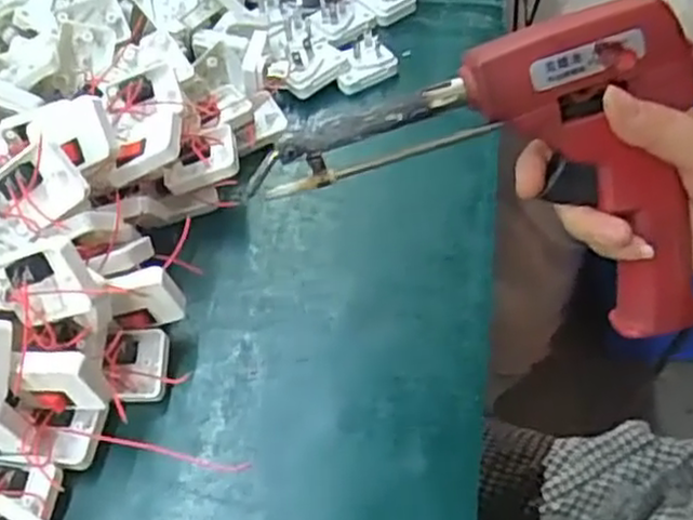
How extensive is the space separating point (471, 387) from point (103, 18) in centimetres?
36.9

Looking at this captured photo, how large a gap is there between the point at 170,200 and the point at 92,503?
0.615 ft

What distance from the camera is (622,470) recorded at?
0.492 m

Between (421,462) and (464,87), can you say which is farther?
(421,462)

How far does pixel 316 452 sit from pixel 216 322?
0.098 m

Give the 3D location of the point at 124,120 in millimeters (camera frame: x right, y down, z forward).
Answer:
(-137, -86, 462)

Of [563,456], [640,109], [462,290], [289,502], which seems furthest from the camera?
[563,456]

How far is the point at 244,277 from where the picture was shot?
46.6 cm

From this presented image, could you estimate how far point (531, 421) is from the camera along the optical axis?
3.566 ft

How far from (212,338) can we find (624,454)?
269 millimetres

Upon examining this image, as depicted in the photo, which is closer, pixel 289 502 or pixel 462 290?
pixel 289 502

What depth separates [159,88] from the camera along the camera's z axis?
46.8 cm

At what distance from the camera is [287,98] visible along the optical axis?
55.3cm

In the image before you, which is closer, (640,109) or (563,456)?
(640,109)

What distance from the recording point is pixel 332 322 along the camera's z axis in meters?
0.445

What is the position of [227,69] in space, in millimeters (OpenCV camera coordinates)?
(-88, -141, 553)

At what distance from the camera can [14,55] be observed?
0.505 m

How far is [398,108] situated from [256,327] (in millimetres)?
180

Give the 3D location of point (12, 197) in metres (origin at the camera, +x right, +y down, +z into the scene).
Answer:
(-0.171, -0.032, 0.380)

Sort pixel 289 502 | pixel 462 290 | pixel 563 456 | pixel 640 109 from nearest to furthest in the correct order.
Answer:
pixel 640 109
pixel 289 502
pixel 462 290
pixel 563 456

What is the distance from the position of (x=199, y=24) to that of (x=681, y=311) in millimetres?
378

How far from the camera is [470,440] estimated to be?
40.0cm

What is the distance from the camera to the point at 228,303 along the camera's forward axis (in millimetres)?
455
